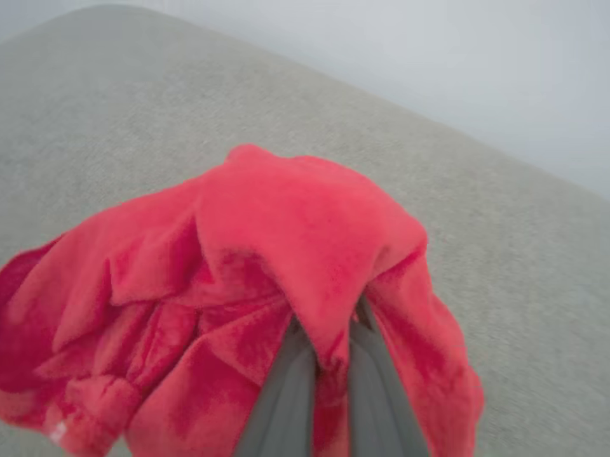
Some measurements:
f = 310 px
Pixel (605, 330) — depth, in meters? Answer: 0.213 meters
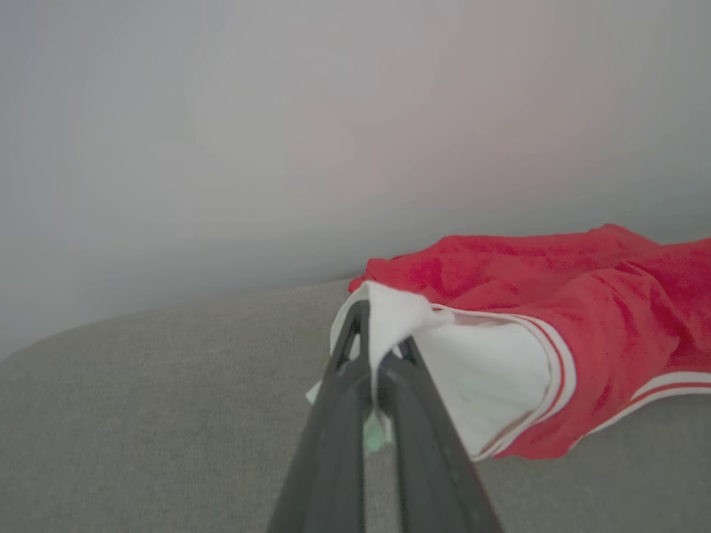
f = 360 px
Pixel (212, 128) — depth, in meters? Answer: 0.310 meters
